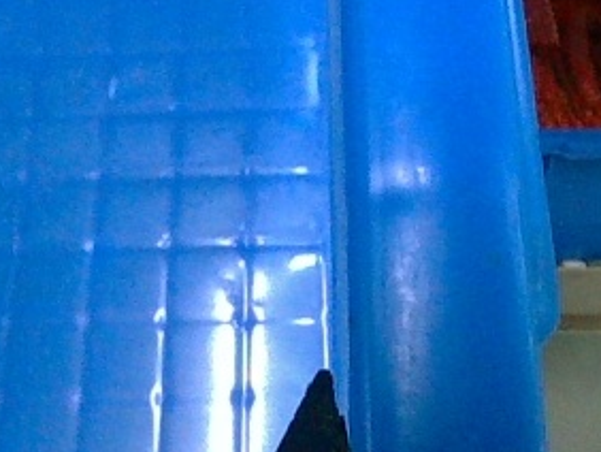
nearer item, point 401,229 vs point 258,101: point 401,229
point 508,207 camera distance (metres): 0.076
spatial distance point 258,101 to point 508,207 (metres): 0.181
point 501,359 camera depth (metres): 0.072
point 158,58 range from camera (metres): 0.257
